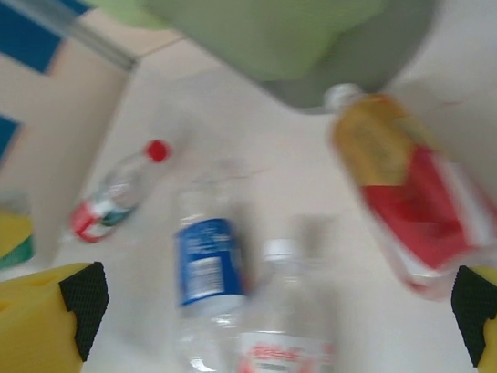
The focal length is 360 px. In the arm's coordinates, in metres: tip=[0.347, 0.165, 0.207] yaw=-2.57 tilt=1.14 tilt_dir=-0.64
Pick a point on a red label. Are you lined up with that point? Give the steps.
Red label: at (413, 191)
Going straight down, the gripper lands at: (463, 335)
Error right in the picture ≈ 0.006 m (as if seen from straight overhead; perspective puts the point's pixel left of the landing spot)
Error up in the picture ≈ 0.074 m
Picture right, in the arm's axes = (cos(yaw), sin(yaw)) = (cos(-2.57), sin(-2.57)) = (-0.841, -0.541)
Picture up, in the arm's axes = (-sin(yaw), cos(yaw)) = (0.541, -0.841)
Move = error right * picture right + error up * picture up = 0.006 * (-0.841, -0.541) + 0.074 * (0.541, -0.841) = (0.035, -0.065) m
Goal = tip + move = (0.347, 0.165) + (0.035, -0.065) = (0.382, 0.100) m
Length of the move = sqrt(0.035^2 + (-0.065)^2) = 0.074 m
Lined up (within 0.02 m)? 0.074 >= 0.02, so no
